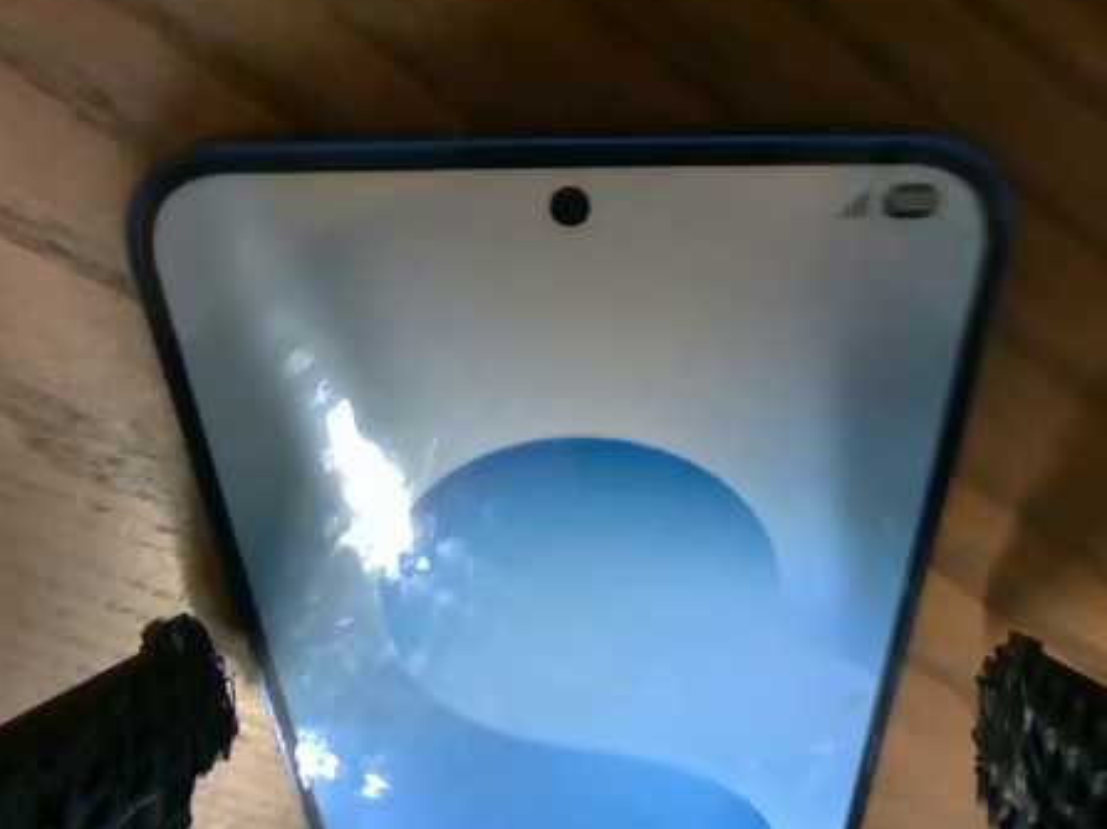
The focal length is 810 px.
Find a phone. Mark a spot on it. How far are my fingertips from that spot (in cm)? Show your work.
Where the fingertips would meet: pixel (590, 694), depth ~ 9.5 cm
Phone: pixel (568, 367), depth ~ 8.1 cm
Ahead = object depth - fingertip depth = 8.1 - 9.5 = -1.4 cm
Right of the fingertips ~ -0.2 cm
Down from the fingertips ~ -3.8 cm
Distance = sqrt(ahead**2 + right**2 + down**2) = sqrt((-1.4)**2 + (-0.2)**2 + (-3.8)**2) = 4.1 cm
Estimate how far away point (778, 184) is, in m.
0.072
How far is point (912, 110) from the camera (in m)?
0.070
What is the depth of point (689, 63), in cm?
6.7
